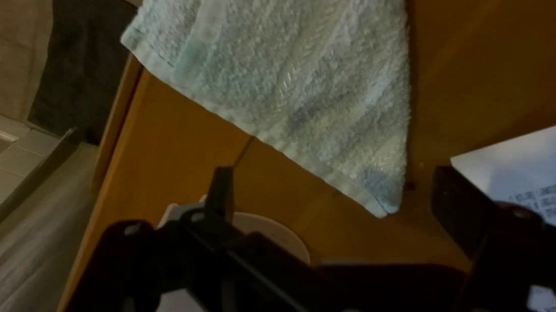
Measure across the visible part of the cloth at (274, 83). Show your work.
True span ≈ 15.6 cm
Opposite edges: (165, 83), (409, 83)
Span in pixels = 409 - 165 = 244 px
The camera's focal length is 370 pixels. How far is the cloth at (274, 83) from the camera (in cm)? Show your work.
Depth = focal length × true span / span in pixels = 370 × 15.6 / 244 = 23.7 cm
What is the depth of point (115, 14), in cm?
115.1
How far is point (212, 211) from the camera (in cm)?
11.9
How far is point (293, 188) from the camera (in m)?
0.30
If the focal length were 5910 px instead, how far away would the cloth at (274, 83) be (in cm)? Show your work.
Depth = focal length × true span / span in pixels = 5910 × 15.6 / 244 = 377.9 cm
